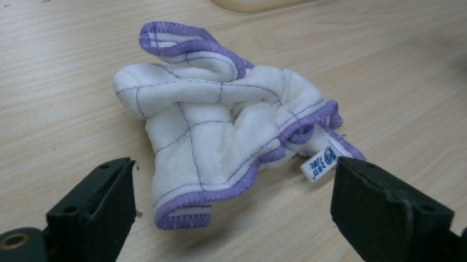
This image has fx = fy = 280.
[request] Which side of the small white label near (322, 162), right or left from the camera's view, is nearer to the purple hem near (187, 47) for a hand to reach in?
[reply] left
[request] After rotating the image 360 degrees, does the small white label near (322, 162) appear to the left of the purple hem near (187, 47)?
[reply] no
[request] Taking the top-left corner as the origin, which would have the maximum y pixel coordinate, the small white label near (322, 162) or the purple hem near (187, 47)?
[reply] the small white label
